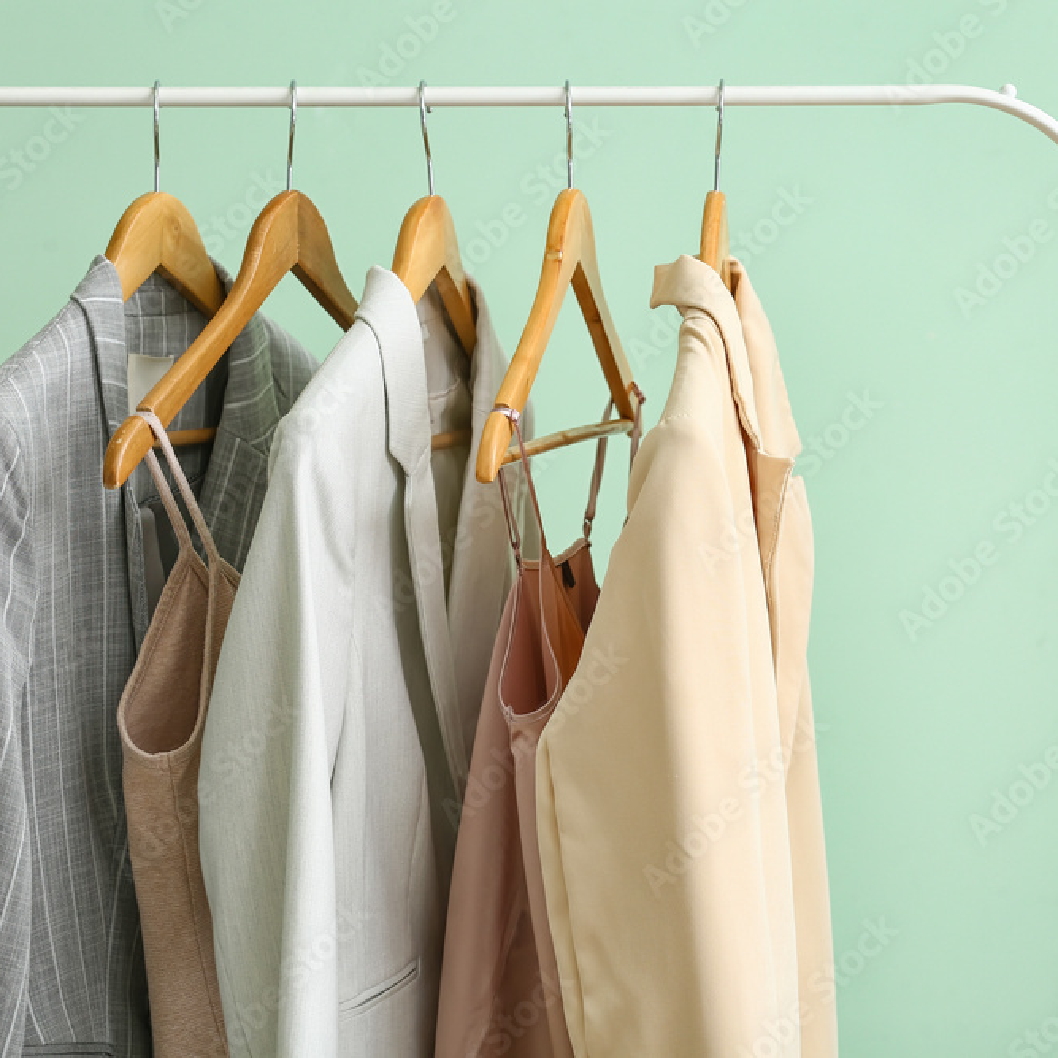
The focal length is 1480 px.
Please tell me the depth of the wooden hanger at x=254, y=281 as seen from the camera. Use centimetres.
The depth is 91.7 cm.

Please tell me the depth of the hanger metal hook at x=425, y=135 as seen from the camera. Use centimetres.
The depth is 95.3 cm.

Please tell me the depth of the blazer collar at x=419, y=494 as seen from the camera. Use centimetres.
The depth is 91.4 cm.

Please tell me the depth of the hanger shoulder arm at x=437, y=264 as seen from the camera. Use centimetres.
The depth is 96.5 cm.

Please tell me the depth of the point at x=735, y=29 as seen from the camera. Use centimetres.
The depth is 133.4 cm.

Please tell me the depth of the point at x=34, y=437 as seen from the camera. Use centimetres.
The depth is 85.2 cm.

